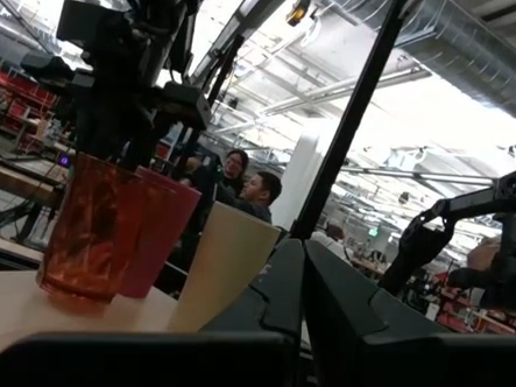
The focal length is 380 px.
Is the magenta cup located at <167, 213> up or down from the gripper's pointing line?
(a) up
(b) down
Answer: b
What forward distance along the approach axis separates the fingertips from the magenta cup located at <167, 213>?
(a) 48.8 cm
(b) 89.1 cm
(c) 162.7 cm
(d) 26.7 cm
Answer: d
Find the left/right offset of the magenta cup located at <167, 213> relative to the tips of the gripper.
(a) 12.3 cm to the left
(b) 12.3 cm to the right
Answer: a
